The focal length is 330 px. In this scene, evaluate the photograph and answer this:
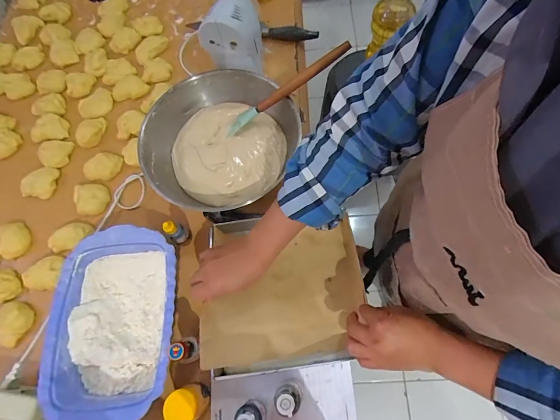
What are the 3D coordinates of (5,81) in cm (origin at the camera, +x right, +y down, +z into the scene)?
(-58.0, -27.4, 71.8)

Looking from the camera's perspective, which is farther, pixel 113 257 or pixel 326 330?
pixel 113 257

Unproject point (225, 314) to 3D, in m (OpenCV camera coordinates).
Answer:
(-0.076, 0.146, 0.473)

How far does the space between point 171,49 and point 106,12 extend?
19.9cm

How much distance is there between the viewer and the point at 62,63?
0.75 m

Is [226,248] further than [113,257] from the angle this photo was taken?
No

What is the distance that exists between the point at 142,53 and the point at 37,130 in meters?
0.26

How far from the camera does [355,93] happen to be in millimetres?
341

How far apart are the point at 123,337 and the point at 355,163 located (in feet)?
1.43

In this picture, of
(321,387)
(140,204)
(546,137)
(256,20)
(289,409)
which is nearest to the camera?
(546,137)

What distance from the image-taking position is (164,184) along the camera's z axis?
54.6 cm

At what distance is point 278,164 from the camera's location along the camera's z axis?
0.56 m

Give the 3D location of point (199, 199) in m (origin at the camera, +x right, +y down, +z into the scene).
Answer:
(-0.136, -0.019, 0.567)

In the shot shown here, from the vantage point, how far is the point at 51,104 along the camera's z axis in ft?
2.23

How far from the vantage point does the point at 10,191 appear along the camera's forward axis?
26.73 inches

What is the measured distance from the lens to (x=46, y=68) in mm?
736

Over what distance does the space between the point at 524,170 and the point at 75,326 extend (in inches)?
22.99

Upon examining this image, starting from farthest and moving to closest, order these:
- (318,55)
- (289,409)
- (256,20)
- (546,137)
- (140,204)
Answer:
1. (318,55)
2. (140,204)
3. (256,20)
4. (289,409)
5. (546,137)

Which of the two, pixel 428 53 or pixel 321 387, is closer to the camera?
pixel 428 53

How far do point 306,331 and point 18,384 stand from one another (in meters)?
0.44

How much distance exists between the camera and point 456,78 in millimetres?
239

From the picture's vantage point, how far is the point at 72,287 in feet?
1.72

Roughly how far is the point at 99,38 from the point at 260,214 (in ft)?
1.85
